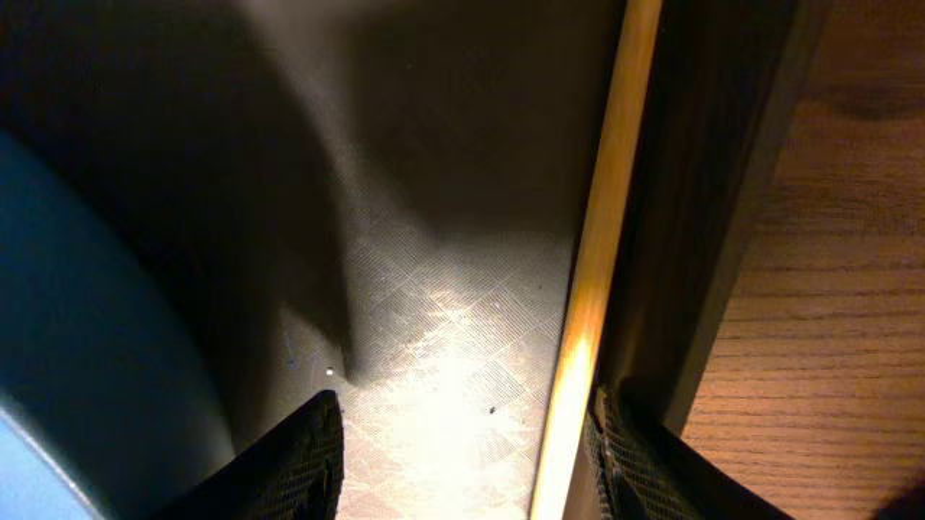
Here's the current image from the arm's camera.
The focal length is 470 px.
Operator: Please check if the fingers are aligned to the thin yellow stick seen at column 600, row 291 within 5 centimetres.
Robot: Yes
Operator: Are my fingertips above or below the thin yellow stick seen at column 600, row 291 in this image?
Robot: Below
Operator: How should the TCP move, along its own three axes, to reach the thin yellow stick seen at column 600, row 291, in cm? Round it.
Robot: Right 3 centimetres / up 3 centimetres / forward 1 centimetre
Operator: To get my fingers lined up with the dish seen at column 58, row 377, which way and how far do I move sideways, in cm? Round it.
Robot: Left 4 centimetres
